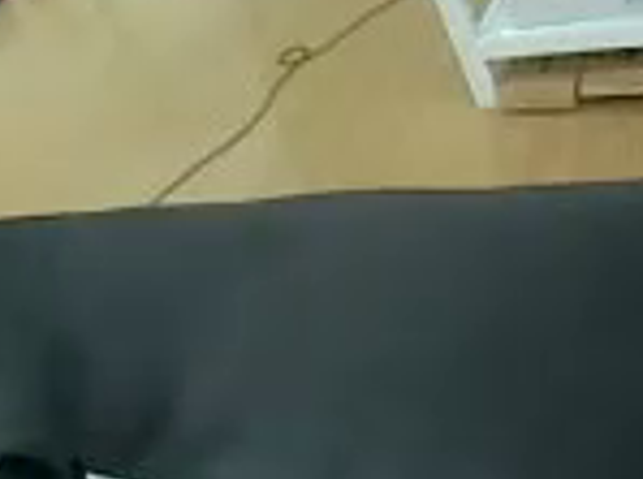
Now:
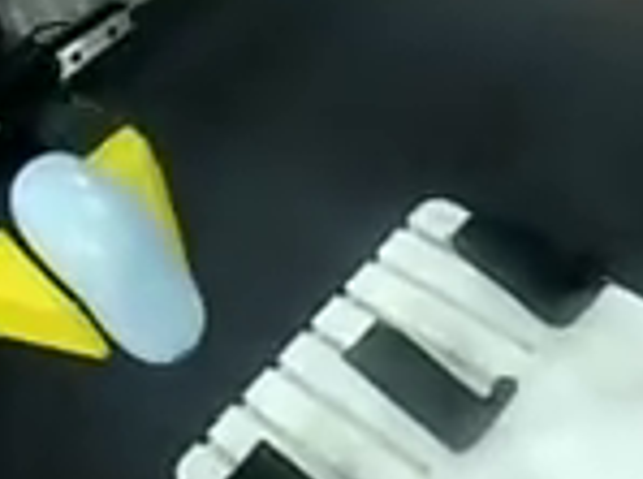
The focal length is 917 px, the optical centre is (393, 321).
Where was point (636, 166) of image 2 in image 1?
[148, 370]
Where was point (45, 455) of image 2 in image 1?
out of view
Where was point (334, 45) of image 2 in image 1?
out of view
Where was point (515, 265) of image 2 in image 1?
out of view
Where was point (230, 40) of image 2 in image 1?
out of view
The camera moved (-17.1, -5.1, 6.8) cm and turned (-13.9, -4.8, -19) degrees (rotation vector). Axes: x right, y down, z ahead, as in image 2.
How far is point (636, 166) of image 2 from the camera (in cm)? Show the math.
Same point in image 1: (148, 370)
Lens distortion: too large to triangulate
Estimated depth ≈ 37.4 cm
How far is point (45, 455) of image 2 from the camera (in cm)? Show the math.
Same point in image 1: out of view, so can't triangulate
Estimated depth ≈ 35.6 cm
